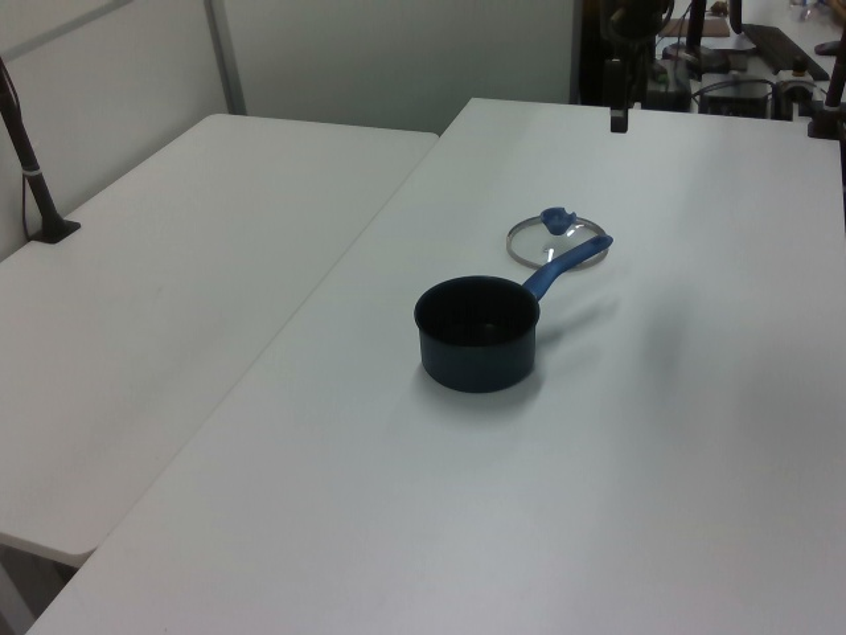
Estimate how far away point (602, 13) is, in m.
0.996
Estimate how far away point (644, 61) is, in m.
1.055
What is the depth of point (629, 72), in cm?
101.8
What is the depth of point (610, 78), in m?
0.995
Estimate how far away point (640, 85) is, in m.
1.101
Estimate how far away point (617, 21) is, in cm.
98.0
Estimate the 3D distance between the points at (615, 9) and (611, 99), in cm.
10.5
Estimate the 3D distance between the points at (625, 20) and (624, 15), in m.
0.006
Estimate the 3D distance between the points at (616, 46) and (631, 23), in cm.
3.4
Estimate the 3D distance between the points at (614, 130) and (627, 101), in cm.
4.3
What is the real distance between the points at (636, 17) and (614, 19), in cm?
2.7
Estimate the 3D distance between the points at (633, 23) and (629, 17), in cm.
0.8
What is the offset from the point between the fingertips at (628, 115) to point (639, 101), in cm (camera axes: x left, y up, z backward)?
-2.1, 2.7, -2.7
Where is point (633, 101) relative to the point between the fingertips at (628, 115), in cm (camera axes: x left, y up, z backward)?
-1.5, 2.8, -3.0
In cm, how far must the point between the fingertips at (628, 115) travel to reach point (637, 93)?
4.5
